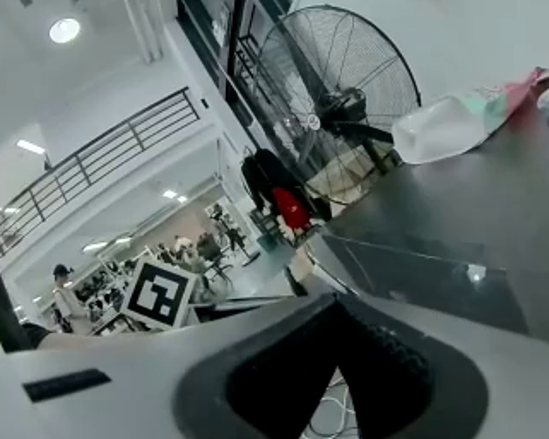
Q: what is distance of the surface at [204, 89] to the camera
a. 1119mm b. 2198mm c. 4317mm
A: c. 4317mm
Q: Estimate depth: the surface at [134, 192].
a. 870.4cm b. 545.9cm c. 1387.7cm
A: b. 545.9cm
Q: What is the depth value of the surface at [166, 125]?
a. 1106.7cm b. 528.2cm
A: b. 528.2cm
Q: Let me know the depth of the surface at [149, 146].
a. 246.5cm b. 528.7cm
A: b. 528.7cm
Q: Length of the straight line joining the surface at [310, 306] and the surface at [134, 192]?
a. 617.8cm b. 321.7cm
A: a. 617.8cm
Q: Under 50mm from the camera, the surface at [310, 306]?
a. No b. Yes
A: a. No
